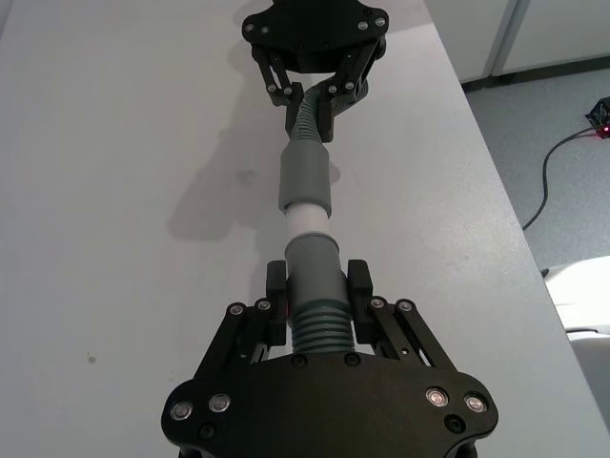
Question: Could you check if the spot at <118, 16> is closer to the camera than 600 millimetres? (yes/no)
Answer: Yes.

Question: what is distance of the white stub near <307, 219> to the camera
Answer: Approx. 172 millimetres.

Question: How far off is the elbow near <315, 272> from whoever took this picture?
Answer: Approx. 158 millimetres.

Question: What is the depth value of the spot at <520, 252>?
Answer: Approx. 263 millimetres.

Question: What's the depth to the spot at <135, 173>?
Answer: Approx. 341 millimetres.

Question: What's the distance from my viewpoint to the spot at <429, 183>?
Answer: Approx. 298 millimetres.

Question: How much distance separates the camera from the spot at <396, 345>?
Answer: Approx. 133 millimetres.

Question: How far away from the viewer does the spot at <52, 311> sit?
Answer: Approx. 289 millimetres.

